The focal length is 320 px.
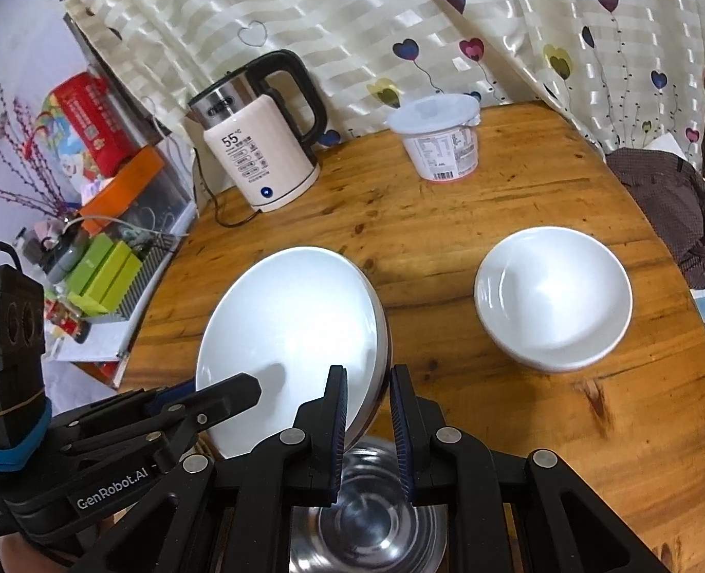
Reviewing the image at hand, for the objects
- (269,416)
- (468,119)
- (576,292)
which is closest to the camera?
(269,416)

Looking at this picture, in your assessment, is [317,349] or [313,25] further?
[313,25]

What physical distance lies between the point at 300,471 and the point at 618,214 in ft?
1.199

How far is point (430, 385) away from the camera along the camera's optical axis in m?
0.234

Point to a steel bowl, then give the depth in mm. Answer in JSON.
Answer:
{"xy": [365, 535], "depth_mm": 176}

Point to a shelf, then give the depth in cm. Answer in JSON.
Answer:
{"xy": [106, 331], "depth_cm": 57.1}

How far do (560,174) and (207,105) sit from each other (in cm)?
49.8

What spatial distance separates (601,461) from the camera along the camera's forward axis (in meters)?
0.139

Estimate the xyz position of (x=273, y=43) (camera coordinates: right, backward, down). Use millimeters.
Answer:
(-139, -409, -413)

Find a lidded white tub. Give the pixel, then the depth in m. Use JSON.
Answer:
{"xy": [439, 139], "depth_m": 0.325}

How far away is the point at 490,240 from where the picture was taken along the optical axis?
295mm

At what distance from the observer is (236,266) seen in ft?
1.496

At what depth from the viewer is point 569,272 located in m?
0.195

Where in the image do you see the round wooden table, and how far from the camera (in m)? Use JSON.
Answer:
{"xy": [519, 211], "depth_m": 0.303}

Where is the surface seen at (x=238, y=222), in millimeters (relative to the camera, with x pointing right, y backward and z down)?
(-205, -537, -115)

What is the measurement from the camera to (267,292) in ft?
0.572

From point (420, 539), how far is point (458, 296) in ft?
0.665

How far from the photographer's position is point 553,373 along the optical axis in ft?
0.640

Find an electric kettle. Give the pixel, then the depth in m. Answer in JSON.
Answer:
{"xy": [262, 149], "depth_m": 0.440}

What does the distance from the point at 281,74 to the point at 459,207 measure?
367 mm

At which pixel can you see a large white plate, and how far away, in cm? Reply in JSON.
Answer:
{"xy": [288, 334], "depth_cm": 17.8}

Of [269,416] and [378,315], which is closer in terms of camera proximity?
[378,315]

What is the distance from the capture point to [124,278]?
1.869ft
